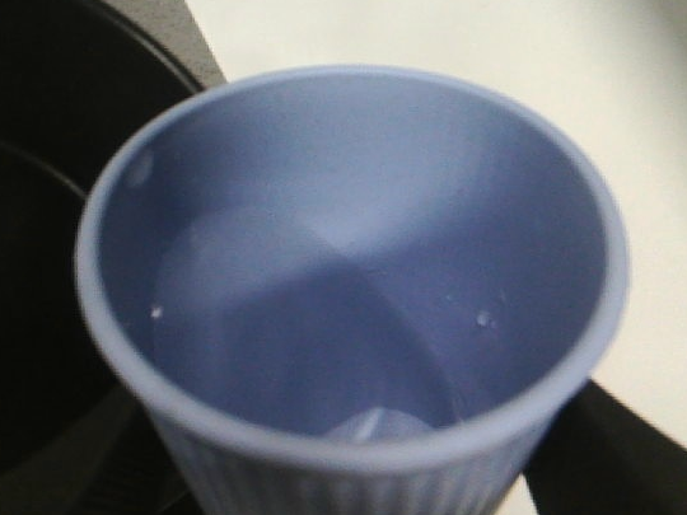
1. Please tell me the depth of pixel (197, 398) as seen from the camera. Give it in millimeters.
133 millimeters
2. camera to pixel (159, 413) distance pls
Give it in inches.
3.0 inches
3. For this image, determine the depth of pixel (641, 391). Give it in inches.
13.7 inches
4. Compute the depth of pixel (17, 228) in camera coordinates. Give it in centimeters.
25.6 centimeters
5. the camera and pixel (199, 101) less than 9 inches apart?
yes
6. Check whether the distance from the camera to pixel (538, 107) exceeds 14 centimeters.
yes
